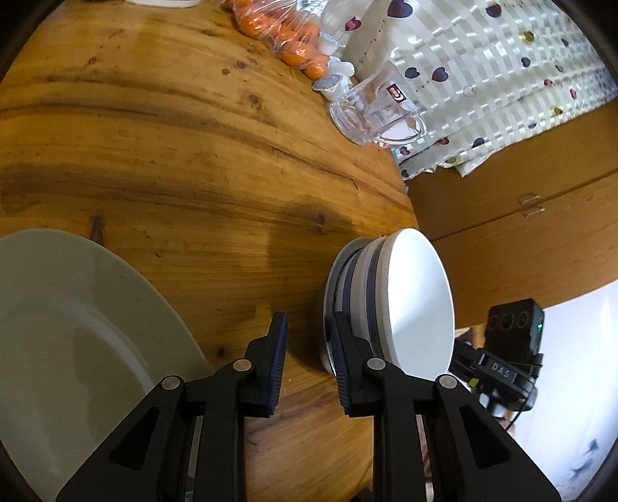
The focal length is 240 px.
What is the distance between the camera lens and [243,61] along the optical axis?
7.88 inches

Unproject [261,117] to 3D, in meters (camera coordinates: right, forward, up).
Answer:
(-0.044, 0.194, 0.134)

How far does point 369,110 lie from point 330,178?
0.12 meters

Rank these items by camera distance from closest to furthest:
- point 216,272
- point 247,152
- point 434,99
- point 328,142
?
point 216,272, point 247,152, point 328,142, point 434,99

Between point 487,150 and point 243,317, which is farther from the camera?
point 487,150

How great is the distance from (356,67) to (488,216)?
74.9 cm

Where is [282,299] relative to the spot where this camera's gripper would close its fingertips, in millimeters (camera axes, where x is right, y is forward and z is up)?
(-17, 31, 7)

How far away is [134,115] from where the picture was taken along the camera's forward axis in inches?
4.32

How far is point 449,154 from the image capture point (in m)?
0.75

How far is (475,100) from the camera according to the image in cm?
53.7

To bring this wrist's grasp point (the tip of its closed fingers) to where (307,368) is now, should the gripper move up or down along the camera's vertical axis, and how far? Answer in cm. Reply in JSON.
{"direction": "down", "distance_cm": 4.5}

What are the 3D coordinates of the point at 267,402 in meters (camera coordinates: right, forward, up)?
(-0.013, 0.068, -0.048)

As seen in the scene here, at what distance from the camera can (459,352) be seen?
16.8 cm

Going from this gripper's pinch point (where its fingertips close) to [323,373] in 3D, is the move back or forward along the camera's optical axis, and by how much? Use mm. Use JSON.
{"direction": "forward", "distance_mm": 37}

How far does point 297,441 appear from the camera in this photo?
5.28 inches

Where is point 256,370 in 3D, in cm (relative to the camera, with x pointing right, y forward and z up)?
(-1.9, 7.9, -4.1)

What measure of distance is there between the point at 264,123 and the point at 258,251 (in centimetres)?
12.8

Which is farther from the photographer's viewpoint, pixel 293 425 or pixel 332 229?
pixel 332 229

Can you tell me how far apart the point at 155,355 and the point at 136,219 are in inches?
3.01

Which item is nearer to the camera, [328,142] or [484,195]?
[328,142]

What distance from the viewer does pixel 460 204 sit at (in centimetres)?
83.7

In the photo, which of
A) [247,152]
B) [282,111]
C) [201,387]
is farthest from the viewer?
[282,111]

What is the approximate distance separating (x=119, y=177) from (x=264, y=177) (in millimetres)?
110

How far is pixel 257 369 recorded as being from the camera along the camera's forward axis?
0.261ft

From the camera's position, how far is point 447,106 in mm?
625

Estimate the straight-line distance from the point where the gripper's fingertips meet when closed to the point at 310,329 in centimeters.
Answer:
4.4

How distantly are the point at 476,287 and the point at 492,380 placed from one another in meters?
0.83
